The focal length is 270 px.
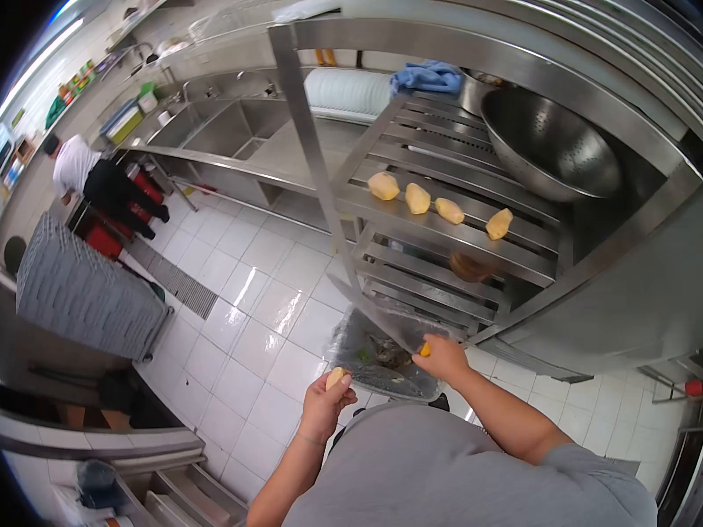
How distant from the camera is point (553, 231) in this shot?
40.1cm

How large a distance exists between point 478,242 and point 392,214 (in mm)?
156

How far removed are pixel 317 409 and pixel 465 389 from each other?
27.5 cm

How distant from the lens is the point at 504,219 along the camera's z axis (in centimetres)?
39.6

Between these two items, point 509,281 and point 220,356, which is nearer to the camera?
point 509,281

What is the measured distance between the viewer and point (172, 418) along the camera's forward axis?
121.3 cm

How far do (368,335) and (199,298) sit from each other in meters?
1.166

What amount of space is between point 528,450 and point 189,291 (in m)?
1.881

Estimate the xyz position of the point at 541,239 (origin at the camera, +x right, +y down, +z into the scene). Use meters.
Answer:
(0.340, -0.048, 0.400)

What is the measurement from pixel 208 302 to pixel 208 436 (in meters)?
0.838

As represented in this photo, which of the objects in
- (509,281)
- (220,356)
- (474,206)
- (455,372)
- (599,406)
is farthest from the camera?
(220,356)

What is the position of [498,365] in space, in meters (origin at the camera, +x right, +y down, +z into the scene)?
(0.726, 0.509, 1.134)

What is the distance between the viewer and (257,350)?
1412mm

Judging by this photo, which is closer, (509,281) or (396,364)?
(509,281)

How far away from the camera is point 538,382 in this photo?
1.029m

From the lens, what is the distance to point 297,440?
379 millimetres

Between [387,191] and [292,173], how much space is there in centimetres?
59.6

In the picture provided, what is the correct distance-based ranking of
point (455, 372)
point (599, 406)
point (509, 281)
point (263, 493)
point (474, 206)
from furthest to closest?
point (599, 406) → point (509, 281) → point (474, 206) → point (455, 372) → point (263, 493)

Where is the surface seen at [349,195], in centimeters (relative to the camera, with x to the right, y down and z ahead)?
(-0.5, -12.1, 47.5)

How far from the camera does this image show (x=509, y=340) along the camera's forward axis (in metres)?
0.815

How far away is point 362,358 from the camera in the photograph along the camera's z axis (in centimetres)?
95.6

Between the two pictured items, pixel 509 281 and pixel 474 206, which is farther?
pixel 509 281

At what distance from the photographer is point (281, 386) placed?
51.14 inches
